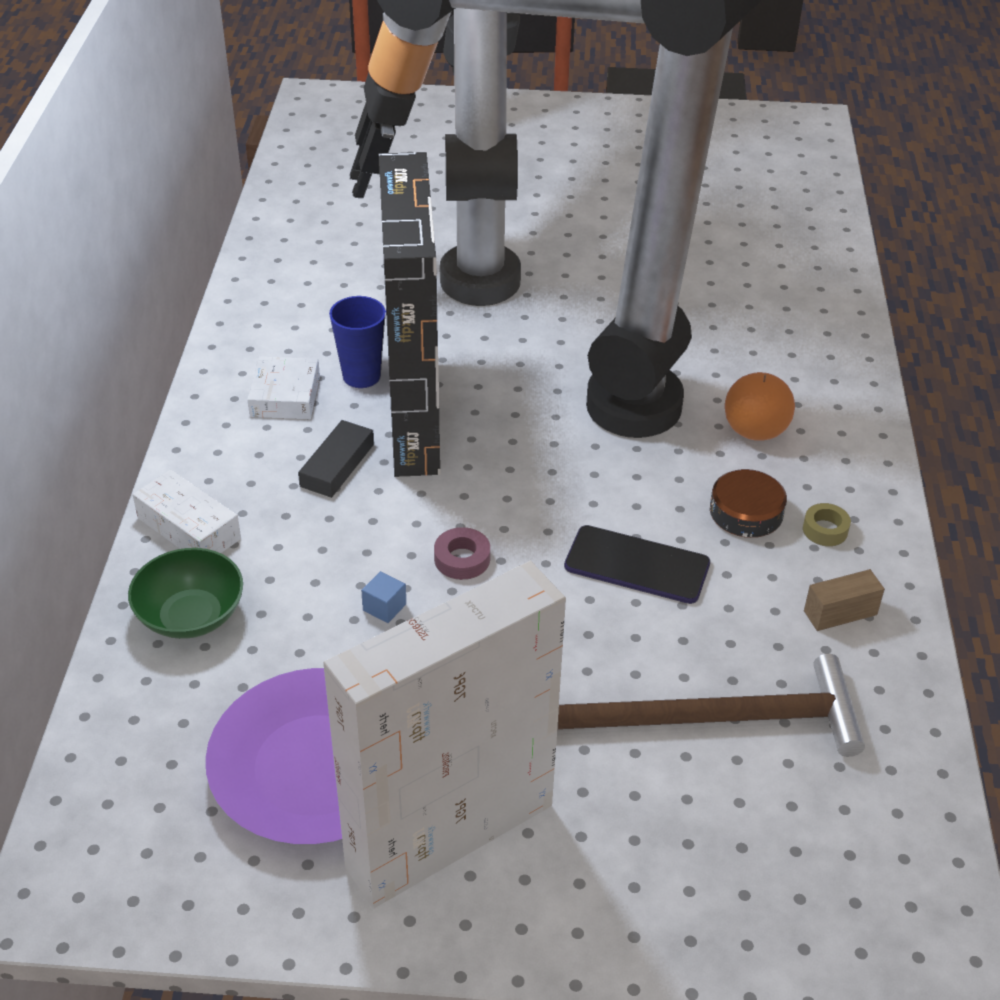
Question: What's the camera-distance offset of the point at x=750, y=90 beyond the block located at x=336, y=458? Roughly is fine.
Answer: Just about 2.4 m.

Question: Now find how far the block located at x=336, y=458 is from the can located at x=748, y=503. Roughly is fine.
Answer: It comes to 0.5 m.

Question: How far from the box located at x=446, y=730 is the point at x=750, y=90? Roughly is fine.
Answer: The distance is about 3.3 m.

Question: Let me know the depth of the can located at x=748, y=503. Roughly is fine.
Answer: 1.7 m.

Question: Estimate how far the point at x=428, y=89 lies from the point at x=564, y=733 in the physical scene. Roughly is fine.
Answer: Straight line: 1.3 m.

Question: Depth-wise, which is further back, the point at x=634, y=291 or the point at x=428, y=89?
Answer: My answer is the point at x=428, y=89.

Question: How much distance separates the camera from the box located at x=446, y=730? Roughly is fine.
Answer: Depth: 1.2 m.

